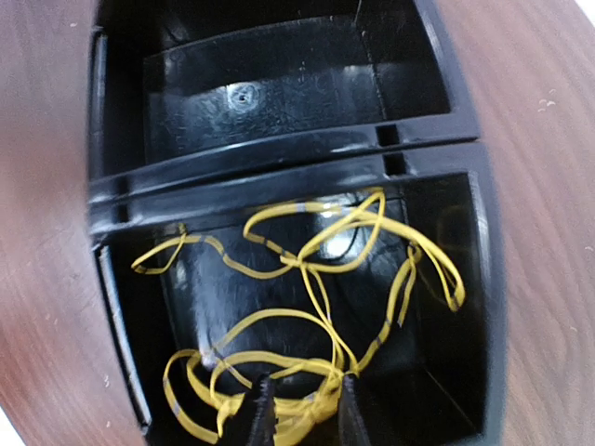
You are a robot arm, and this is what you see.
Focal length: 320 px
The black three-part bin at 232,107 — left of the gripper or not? yes
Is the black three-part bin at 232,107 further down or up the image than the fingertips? up
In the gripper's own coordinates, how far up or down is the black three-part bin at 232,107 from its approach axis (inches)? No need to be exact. up: 3in
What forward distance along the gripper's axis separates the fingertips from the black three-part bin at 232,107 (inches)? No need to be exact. 5in
